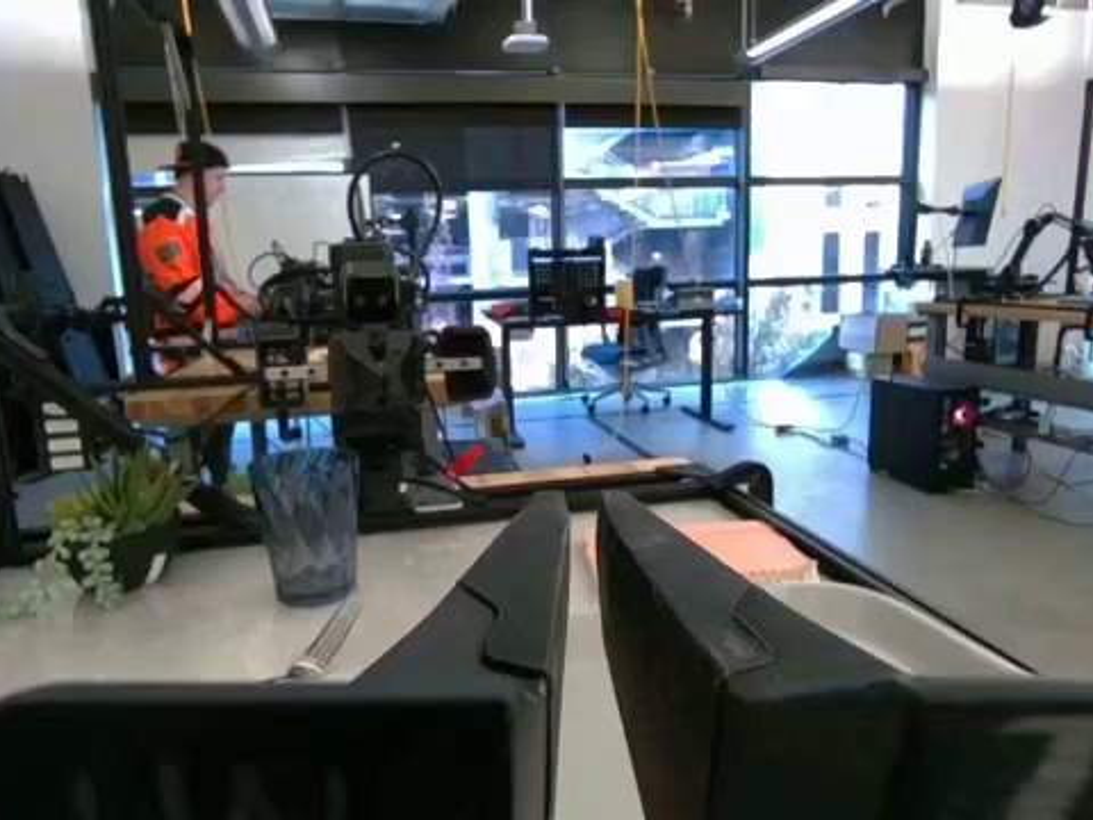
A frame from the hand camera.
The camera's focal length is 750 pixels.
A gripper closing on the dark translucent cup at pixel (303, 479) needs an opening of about 72 mm.
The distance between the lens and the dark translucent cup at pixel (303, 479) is 571 mm.
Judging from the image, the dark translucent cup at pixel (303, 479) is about 122 mm long.
